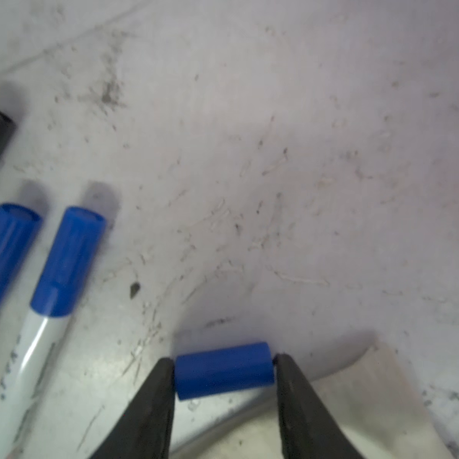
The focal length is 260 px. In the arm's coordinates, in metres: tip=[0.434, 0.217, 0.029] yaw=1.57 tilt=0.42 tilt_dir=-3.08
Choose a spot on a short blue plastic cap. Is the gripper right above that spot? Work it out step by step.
Short blue plastic cap: pixel (223, 371)
Where the gripper would land: (219, 369)
Error right in the picture ≈ 0.002 m
Error up in the picture ≈ 0.001 m
Picture right, in the arm's axes = (cos(yaw), sin(yaw)) = (cos(1.57), sin(1.57)) = (0.001, 1.000)
Picture up, in the arm's axes = (-sin(yaw), cos(yaw)) = (-1.000, 0.001)
Move = error right × picture right + error up × picture up = 0.002 × (0.001, 1.000) + 0.001 × (-1.000, 0.001) = (-0.001, 0.002) m
Goal = tip + move = (0.434, 0.217) + (-0.001, 0.002) = (0.433, 0.219) m
Length of the move = √((-0.001)² + 0.002²) = 0.002 m
Lined up (within 0.02 m)? 0.002 < 0.02, so yes
